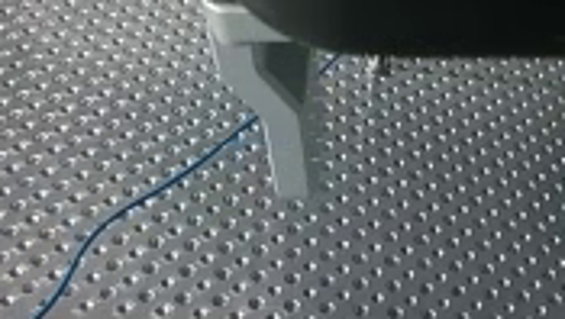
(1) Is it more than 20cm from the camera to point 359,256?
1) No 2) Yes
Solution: 2) Yes
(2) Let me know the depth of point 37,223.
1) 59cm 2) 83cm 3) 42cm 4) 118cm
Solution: 1) 59cm
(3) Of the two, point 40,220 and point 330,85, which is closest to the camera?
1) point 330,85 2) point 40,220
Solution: 2) point 40,220
